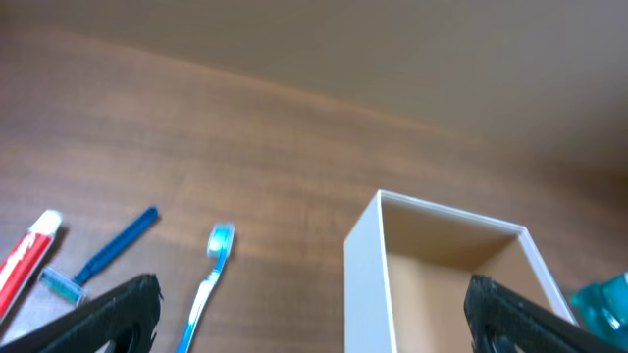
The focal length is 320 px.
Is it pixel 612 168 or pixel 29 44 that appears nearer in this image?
pixel 29 44

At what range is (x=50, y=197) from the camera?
0.333 m

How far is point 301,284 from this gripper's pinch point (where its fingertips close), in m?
0.265

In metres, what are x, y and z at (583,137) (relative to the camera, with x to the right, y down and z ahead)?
(0.600, -0.089, 0.703)

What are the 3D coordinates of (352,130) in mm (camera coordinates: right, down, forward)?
(70, -85, 578)

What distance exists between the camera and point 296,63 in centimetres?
58.2

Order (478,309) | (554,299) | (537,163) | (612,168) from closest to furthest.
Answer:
(478,309) → (554,299) → (537,163) → (612,168)

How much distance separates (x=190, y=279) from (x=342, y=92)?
448 mm

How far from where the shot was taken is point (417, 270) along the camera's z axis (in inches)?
15.90

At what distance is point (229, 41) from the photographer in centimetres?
55.2

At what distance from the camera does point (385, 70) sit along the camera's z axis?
0.590m

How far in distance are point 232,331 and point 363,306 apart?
0.124m

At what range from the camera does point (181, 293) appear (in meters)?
0.305

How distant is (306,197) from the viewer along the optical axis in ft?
1.429

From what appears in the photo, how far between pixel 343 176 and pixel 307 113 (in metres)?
0.157

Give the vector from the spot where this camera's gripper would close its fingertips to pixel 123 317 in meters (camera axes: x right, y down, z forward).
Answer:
(-0.046, 0.001, -0.018)

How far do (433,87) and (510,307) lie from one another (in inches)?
23.93

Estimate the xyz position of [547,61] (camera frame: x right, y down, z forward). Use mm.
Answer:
(424, -212, 573)

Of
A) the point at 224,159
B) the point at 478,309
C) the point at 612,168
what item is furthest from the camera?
the point at 612,168

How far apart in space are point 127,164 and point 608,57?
806mm

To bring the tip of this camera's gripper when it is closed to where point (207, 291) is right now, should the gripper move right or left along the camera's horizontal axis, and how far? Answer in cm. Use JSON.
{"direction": "left", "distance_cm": 10.2}

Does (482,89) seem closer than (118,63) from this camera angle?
No

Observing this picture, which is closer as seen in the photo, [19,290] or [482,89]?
[19,290]

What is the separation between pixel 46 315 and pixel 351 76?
54.2cm

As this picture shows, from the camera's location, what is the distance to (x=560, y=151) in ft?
2.401

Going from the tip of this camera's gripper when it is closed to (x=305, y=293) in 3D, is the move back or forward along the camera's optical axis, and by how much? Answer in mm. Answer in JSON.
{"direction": "forward", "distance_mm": 245}

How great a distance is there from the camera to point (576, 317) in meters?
0.428
